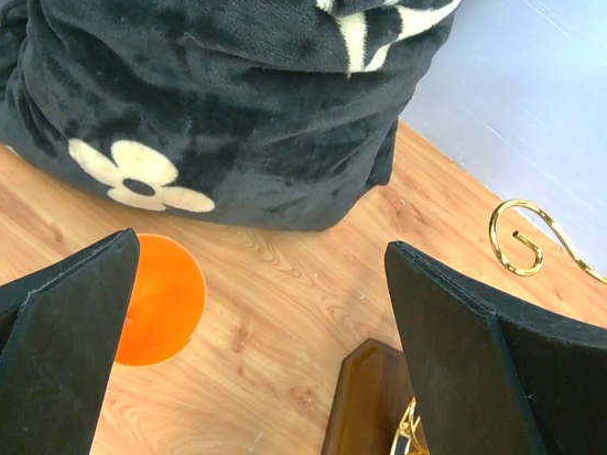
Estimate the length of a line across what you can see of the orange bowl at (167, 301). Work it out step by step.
Actual span ≈ 7.8 cm
Edges: (154, 364), (176, 243)
Span in the image = √((176 − 154)² + (364 − 243)²) = 123 px
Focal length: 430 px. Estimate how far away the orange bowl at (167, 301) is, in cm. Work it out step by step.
Distance from the camera = focal length × actual span / span in the image = 430 × 7.8 / 123 = 27.3 cm
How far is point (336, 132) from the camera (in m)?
0.334
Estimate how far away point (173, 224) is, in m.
0.470
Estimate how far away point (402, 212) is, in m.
0.594
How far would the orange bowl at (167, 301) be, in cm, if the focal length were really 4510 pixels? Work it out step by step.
Distance from the camera = focal length × actual span / span in the image = 4510 × 7.8 / 123 = 286.0 cm
